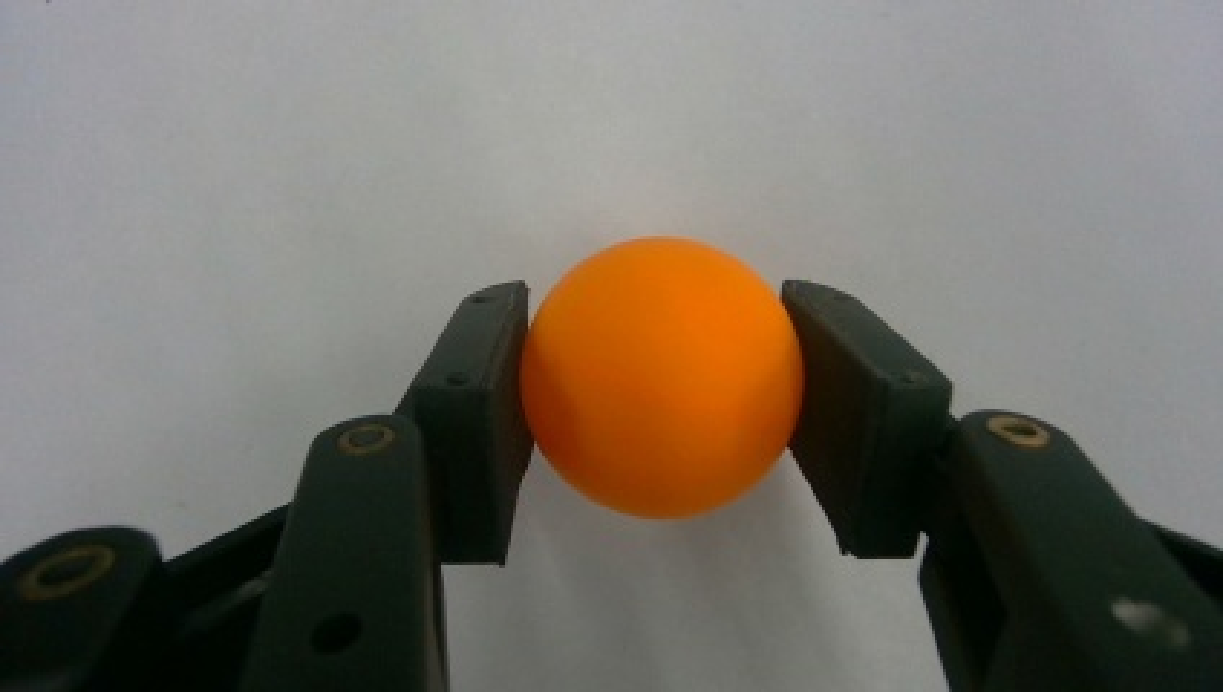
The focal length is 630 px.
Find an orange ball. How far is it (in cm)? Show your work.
Pixel: (659, 353)
Edge pixels: (563, 278), (761, 476)
Apparent size = sqrt((761 - 563)**2 + (476 - 278)**2) = 280 px
Physical size ~ 4.1 cm
Depth = focal length * physical size / apparent size = 630 * 4.1 / 280 = 9.2 cm
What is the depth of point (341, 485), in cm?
6.6
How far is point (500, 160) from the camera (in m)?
0.13
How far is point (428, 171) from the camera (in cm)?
13.0
